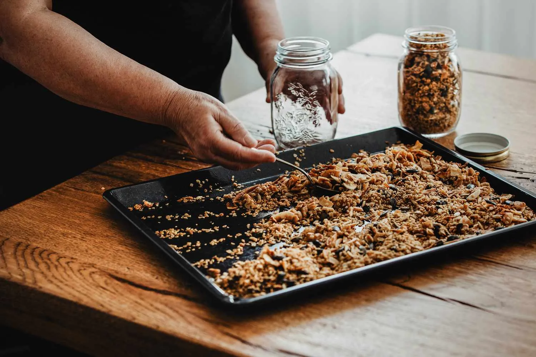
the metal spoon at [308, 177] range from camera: 1262 mm
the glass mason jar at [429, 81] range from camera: 1376 mm
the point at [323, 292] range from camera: 1052 mm
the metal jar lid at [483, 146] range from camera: 1375 mm
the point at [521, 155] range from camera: 1355 mm
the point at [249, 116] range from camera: 1551 mm
